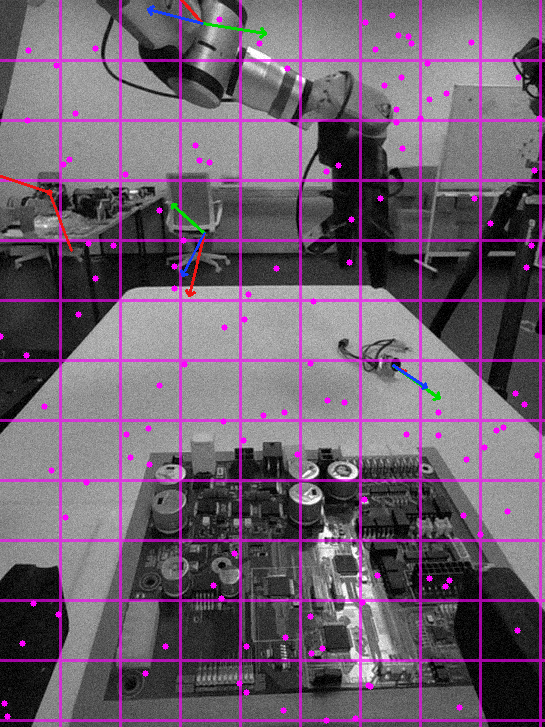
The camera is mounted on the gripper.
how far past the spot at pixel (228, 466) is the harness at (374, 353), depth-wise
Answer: Close to 0.554 m.
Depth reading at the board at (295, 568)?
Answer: 0.212 m, roughly.
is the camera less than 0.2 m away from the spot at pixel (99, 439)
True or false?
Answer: False.
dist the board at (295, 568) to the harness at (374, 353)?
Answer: Best guess: 0.662 m.
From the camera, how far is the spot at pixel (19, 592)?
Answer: I'd estimate 0.089 m.
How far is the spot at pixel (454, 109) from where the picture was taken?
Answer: It's 4.040 m away.
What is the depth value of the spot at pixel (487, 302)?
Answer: It's about 3.882 m away.
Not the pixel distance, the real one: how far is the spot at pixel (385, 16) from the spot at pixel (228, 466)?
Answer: Roughly 5.462 m in a straight line.
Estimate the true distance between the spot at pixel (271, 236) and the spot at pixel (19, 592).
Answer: That's roughly 5.427 m.
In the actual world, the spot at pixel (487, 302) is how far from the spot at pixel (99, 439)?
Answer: Around 3.998 m.
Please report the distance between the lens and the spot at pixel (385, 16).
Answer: Somewhere near 4.321 m.
